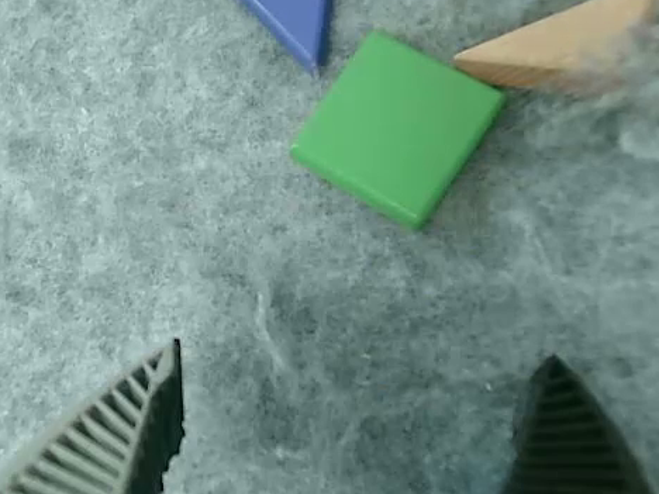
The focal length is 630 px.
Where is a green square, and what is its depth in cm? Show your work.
Position in the image: (400, 121)
Endpoints: (353, 193), (437, 63)
Size in the image = √((437 - 353)² + (193 - 63)²) = 155 px
Physical size ≈ 3.5 cm
Depth = focal length × physical size / size in the image = 630 × 3.5 / 155 = 14.2 cm
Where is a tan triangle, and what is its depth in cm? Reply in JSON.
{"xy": [554, 47], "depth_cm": 13.9}
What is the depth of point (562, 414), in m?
0.105
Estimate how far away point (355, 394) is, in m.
0.145
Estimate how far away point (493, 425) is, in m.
0.136
